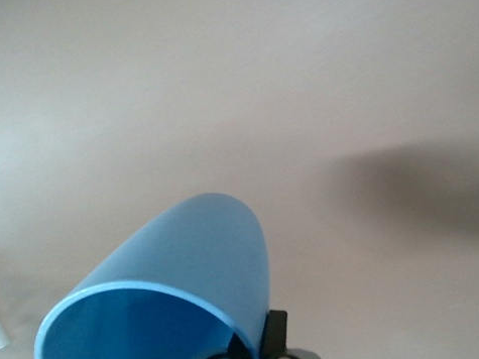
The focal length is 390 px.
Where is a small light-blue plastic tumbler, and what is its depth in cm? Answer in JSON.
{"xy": [184, 285], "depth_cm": 11.7}
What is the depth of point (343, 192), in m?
0.33
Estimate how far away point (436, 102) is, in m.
0.27
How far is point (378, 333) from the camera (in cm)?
36.5
